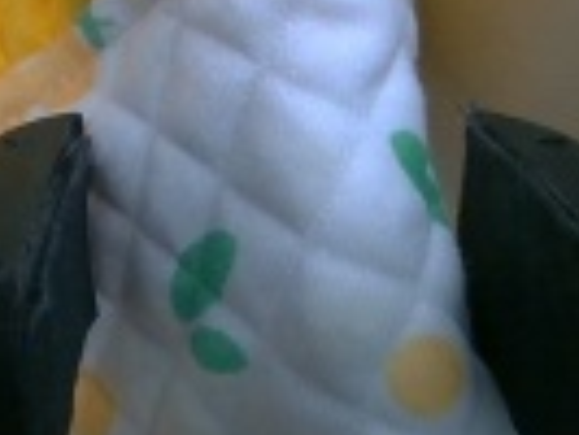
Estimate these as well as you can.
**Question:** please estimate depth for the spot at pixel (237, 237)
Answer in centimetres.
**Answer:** 8.7 cm

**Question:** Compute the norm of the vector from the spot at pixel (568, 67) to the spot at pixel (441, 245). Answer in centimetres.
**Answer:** 4.3 cm

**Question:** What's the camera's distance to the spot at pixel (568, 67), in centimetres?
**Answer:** 11.7 cm

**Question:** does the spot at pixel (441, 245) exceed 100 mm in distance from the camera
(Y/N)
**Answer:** N

